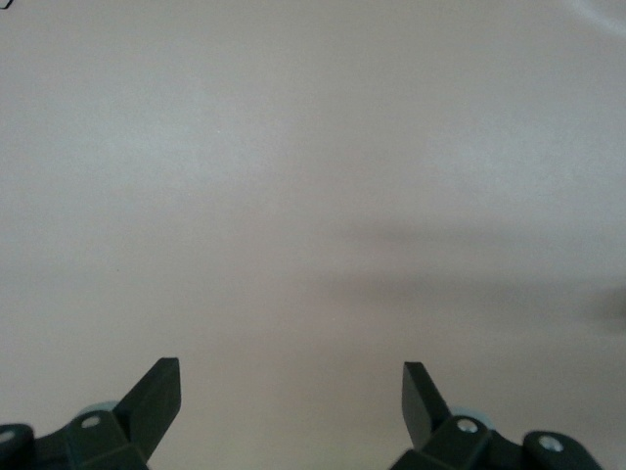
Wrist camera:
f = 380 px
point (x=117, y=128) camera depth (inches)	22.5
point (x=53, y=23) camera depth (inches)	21.5
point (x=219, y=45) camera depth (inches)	22.1
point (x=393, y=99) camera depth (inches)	23.1
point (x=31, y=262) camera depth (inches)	23.3
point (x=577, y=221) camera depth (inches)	24.8
